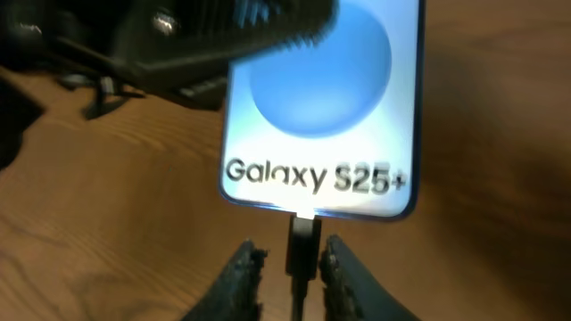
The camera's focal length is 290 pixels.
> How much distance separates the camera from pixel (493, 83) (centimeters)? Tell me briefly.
The depth is 34.5cm.
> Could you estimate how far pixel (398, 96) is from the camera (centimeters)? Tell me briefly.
Roughly 9.7cm.
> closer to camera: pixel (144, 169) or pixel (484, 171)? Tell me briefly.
Going with pixel (484, 171).
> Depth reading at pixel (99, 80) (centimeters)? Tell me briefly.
Pixel (99, 80) sits about 13.6cm away.
